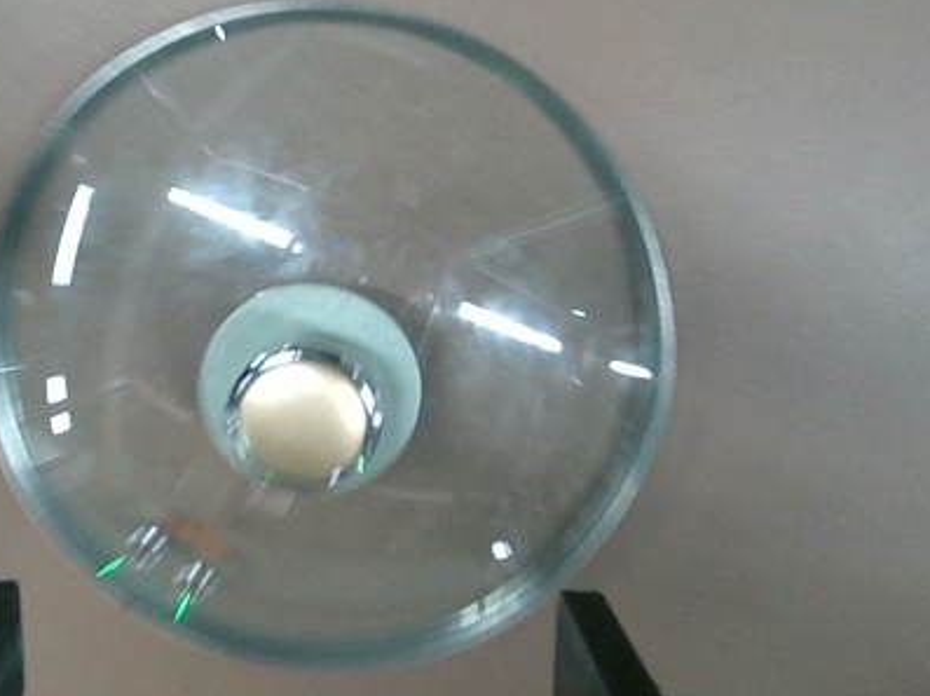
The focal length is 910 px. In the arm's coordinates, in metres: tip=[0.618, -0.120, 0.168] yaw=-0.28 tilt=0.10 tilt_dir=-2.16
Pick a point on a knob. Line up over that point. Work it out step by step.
Knob: at (305, 413)
Where the gripper would land: (323, 442)
Offset right in the picture ≈ -0.004 m
Offset up in the picture ≈ 0.008 m
Picture right, in the arm's axes = (cos(yaw), sin(yaw)) = (cos(-0.28), sin(-0.28)) = (0.961, -0.276)
Picture up, in the arm's axes = (-sin(yaw), cos(yaw)) = (0.276, 0.961)
Move = offset right × picture right + offset up × picture up = -0.004 × (0.961, -0.276) + 0.008 × (0.276, 0.961) = (-0.002, 0.009) m
New position = tip + move = (0.618, -0.120) + (-0.002, 0.009) = (0.616, -0.111) m
Length of the move = √((-0.002)² + 0.009²) = 0.009 m
Lined up before moving (within 0.02 m)? 0.009 < 0.02, so yes
